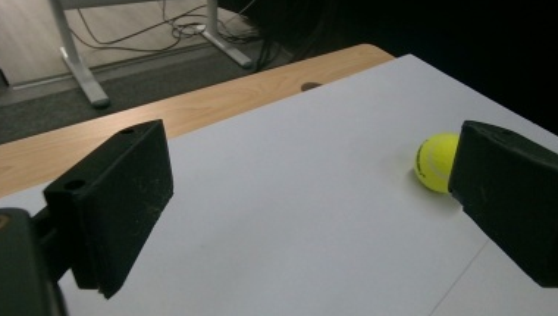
(1) Report the point-to-point distance between the point at (125, 19) and the point at (348, 106). [meters] Round it. Just the number.
Solution: 2.2
(2) depth of the point at (288, 33)
[meters] Round it. Just the number.
Solution: 1.9
(3) Compare the depth of the point at (125, 19) and the point at (406, 141); which is closer to the camera?
Solution: point at (406, 141)
(4) Find the distance between the point at (348, 106) and the camera. [meters] Round it. Just the number.
Solution: 0.5
(5) what depth is the point at (147, 75) at
[meters] Round it. Just the number.
Solution: 1.7
(6) How far off is the point at (454, 85) from whoever took this picture? [meters] Round it. Just the number.
Solution: 0.6
